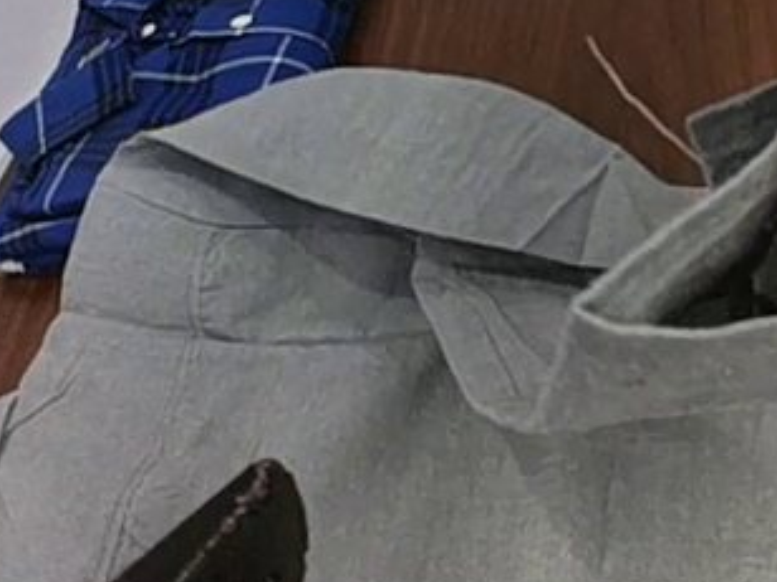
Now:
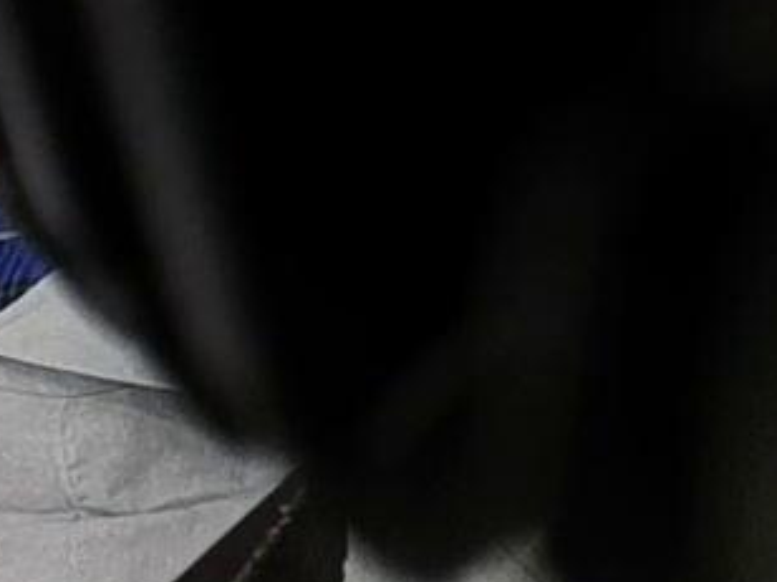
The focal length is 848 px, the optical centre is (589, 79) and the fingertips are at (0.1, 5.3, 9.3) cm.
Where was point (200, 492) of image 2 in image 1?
[323, 335]
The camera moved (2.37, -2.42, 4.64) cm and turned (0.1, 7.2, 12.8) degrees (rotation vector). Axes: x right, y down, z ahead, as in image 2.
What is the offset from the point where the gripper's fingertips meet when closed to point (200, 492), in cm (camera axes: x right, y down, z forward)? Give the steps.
Match in image 1: (323, 335)
Lens distortion: too large to triangulate
Estimated depth: about 28.3 cm
Right of the camera: about -15.3 cm
Down from the camera: about 16.3 cm
Offset = (right, down, depth) - fingertips = (-15.3, 16.3, 28.3) - (0.1, 5.3, 9.3) = (-15.4, 11.0, 19.0) cm
Would closing now pinch that exact spot? no
